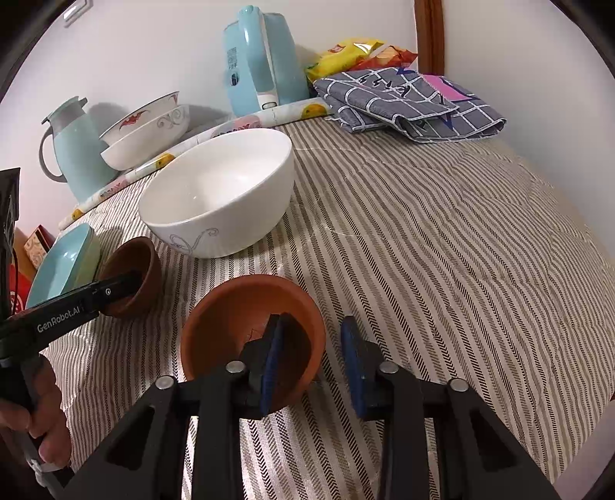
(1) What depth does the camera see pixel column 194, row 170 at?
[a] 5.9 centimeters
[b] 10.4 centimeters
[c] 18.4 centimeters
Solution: c
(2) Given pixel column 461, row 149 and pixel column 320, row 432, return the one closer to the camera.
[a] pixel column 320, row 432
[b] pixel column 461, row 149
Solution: a
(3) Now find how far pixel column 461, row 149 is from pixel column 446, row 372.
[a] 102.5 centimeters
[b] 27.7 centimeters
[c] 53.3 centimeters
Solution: b
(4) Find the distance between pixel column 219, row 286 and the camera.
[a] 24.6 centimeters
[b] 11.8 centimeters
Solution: b
